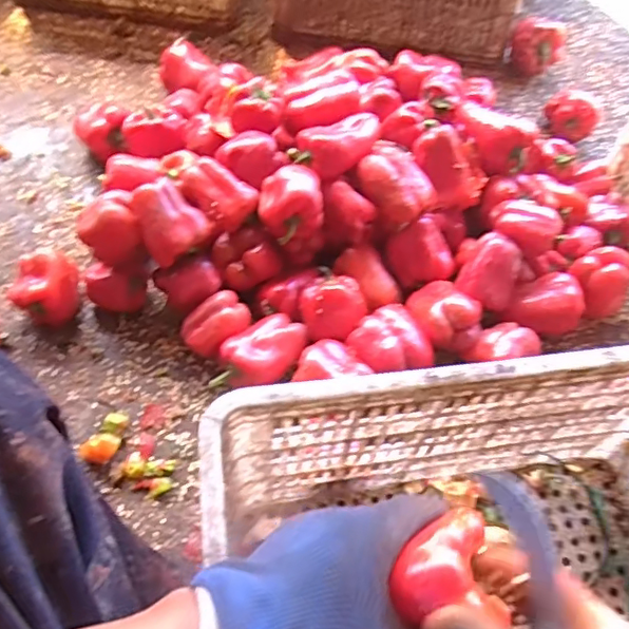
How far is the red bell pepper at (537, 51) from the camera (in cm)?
113.6
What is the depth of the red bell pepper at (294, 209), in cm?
79.1
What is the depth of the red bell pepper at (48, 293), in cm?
82.9
